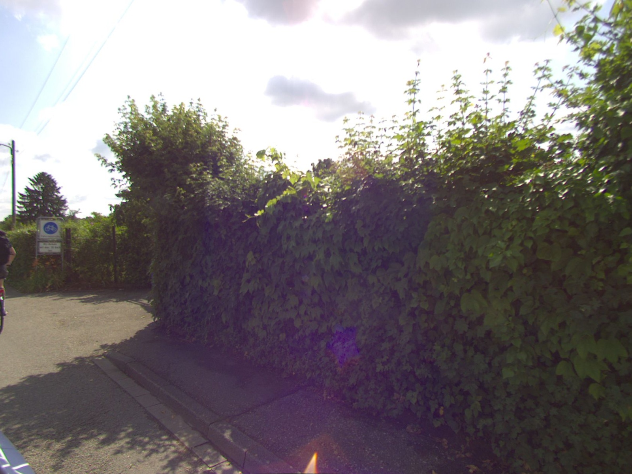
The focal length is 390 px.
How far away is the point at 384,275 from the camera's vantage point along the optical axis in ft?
10.2

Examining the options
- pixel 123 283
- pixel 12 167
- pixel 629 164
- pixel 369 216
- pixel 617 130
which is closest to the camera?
pixel 629 164

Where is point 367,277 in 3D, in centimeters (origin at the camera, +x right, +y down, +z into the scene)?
(44, 34, 340)

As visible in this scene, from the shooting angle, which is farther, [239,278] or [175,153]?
[175,153]

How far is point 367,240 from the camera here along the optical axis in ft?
10.5

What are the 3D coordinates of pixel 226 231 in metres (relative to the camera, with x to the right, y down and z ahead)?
(-1.03, -0.06, 4.50)

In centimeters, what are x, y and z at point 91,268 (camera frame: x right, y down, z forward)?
(-679, 92, 1169)

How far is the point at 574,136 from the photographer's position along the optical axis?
7.40 feet

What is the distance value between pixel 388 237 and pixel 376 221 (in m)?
0.17

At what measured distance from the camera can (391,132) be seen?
3.30 m

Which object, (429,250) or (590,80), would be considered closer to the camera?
(590,80)

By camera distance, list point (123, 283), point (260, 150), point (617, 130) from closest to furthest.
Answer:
1. point (617, 130)
2. point (260, 150)
3. point (123, 283)

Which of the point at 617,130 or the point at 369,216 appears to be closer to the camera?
the point at 617,130

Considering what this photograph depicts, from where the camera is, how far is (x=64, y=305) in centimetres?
898

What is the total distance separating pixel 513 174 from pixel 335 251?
147 centimetres

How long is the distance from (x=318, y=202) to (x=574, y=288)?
230 cm

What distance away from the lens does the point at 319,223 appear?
3.56 m

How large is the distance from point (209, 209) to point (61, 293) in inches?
342

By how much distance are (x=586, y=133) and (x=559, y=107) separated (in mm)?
203

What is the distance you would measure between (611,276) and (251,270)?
3219 mm

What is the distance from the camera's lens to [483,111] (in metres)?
2.77

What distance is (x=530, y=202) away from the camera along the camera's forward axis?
7.20 ft

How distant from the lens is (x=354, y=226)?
3211mm
